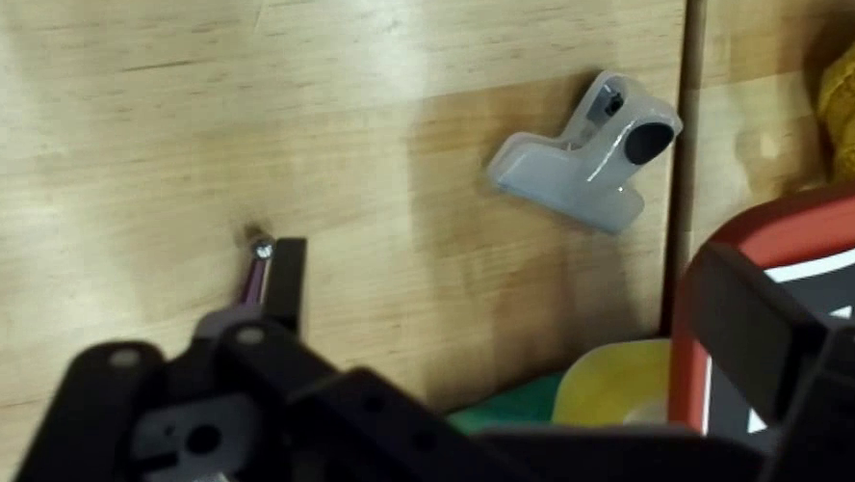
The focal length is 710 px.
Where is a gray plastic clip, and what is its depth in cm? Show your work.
Location: (566, 171)
Opposite edges: (555, 209), (620, 75)
Span in the image = sqrt((620 - 555)^2 + (209 - 75)^2) = 149 px
Real span: about 6.6 cm
Depth = focal length * real span / span in the image = 710 * 6.6 / 149 = 31.4 cm
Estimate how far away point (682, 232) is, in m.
0.38
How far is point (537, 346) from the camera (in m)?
0.37
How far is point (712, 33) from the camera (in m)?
0.34
